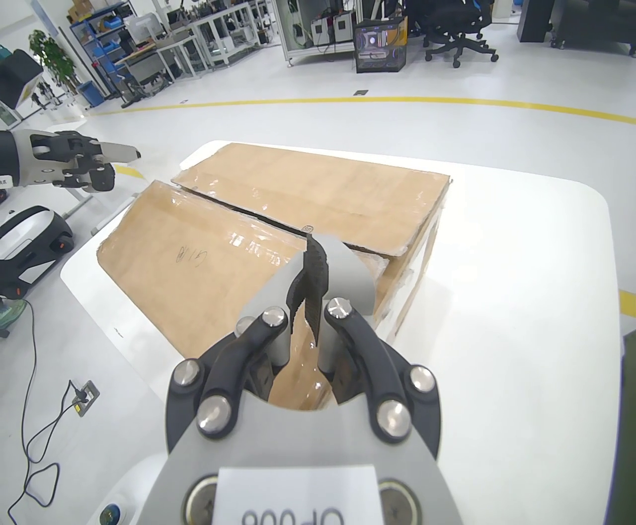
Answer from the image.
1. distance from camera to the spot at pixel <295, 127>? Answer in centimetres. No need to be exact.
205
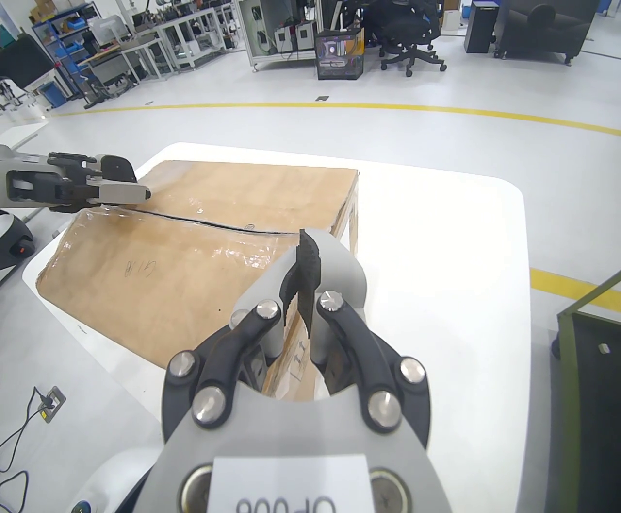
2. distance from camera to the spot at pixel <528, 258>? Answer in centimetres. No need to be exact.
32
